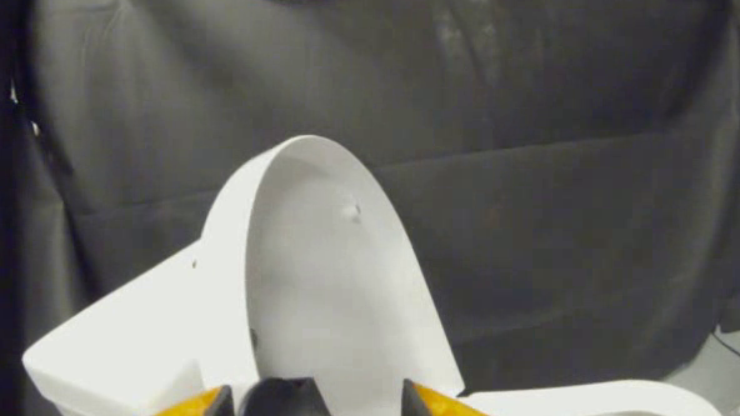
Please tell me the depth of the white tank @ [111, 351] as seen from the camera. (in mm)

roughly 166 mm

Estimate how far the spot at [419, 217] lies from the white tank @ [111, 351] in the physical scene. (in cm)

roughly 52.7 cm

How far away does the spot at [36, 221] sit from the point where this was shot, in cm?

roughly 44.1 cm

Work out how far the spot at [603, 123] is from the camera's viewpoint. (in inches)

roughly 25.9 in

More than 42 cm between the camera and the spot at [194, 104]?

yes

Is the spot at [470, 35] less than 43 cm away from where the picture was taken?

no

